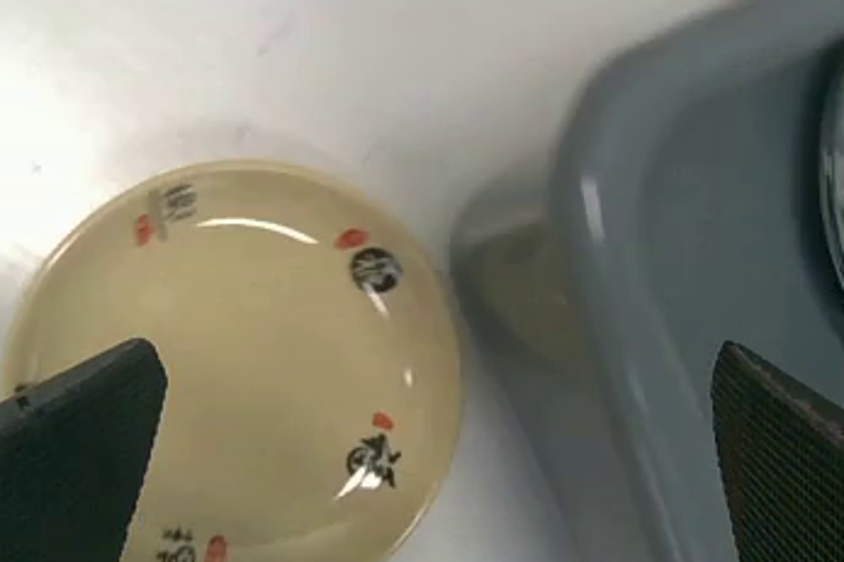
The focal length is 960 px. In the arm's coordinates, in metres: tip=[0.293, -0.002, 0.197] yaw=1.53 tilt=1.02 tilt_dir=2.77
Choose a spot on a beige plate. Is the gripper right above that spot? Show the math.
Beige plate: at (293, 315)
Going straight down, the gripper lands at: (187, 329)
Error right in the image ≈ 0.036 m
Error up in the image ≈ 0.005 m
Image right, in the arm's axes = (cos(yaw), sin(yaw)) = (cos(1.53), sin(1.53)) = (0.041, 0.999)
Image up, in the arm's axes = (-sin(yaw), cos(yaw)) = (-0.999, 0.041)
Move = error right × image right + error up × image up = 0.036 × (0.041, 0.999) + 0.005 × (-0.999, 0.041) = (-0.004, 0.036) m
Target = tip + move = (0.293, -0.002) + (-0.004, 0.036) = (0.289, 0.034) m
Length of the move = √((-0.004)² + 0.036²) = 0.036 m
Lined up (within 0.02 m)? 0.036 ≥ 0.02, so no
